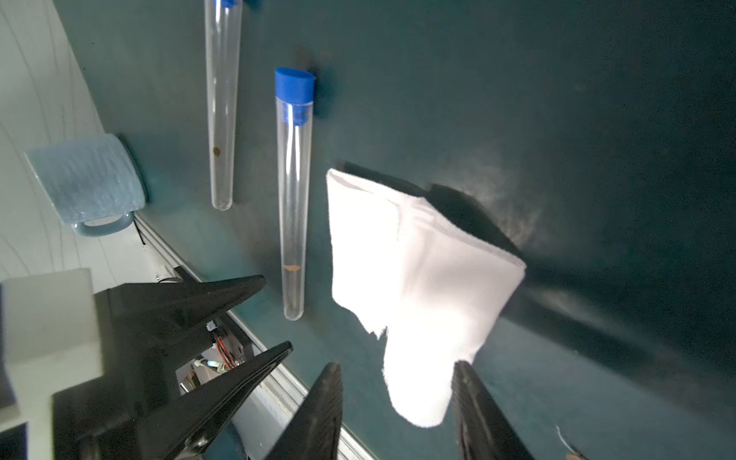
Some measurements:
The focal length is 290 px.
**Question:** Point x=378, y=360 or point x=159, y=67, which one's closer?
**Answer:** point x=378, y=360

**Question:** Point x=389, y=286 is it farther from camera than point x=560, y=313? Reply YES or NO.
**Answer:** YES

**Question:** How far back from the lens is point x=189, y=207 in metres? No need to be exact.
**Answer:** 0.33

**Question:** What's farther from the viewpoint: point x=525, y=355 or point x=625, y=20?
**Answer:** point x=525, y=355

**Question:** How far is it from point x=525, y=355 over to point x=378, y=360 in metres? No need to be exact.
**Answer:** 0.09

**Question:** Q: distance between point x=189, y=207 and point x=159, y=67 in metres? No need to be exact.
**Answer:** 0.13

